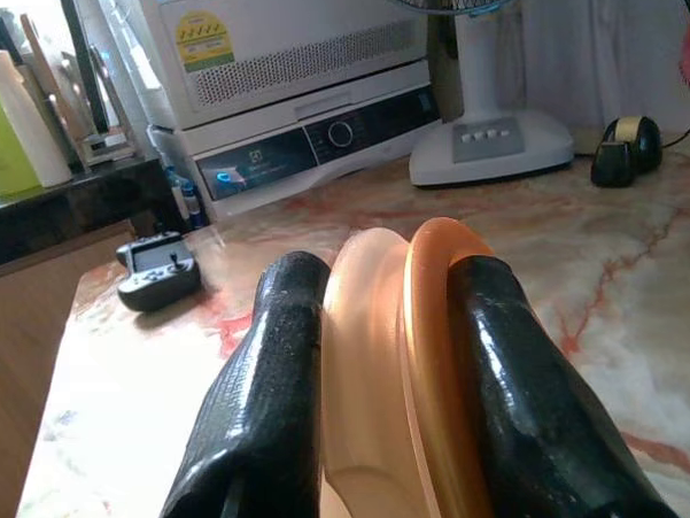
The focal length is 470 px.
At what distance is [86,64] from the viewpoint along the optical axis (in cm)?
80.0

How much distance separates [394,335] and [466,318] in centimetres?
1.3

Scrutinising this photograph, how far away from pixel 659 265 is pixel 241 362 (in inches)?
15.89

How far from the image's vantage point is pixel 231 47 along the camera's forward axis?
0.76 metres

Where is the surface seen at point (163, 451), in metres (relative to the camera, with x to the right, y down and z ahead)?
(-0.123, 0.130, 0.315)

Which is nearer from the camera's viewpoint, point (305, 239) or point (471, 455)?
point (471, 455)

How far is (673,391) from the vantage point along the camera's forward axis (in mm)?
257

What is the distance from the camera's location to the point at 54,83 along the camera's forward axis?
84.4 cm

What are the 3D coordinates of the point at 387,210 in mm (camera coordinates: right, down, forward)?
(57, -66, 632)

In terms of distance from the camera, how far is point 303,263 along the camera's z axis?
0.319ft

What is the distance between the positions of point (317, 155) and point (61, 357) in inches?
21.28

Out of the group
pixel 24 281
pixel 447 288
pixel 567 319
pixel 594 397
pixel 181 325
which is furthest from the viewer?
pixel 24 281

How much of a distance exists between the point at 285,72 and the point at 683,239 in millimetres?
648

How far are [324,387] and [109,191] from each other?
90.4cm

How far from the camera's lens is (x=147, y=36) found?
73.4 centimetres

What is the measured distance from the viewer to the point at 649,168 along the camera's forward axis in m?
0.54

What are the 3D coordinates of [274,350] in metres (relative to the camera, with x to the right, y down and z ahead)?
(-0.010, 0.013, 0.067)

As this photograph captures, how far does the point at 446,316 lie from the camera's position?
78mm

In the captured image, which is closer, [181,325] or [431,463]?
[431,463]

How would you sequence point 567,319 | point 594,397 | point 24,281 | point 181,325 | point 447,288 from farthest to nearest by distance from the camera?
point 24,281, point 181,325, point 567,319, point 447,288, point 594,397

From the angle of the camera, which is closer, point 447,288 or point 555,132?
point 447,288

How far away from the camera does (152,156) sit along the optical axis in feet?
2.92

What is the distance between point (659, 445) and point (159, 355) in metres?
0.39
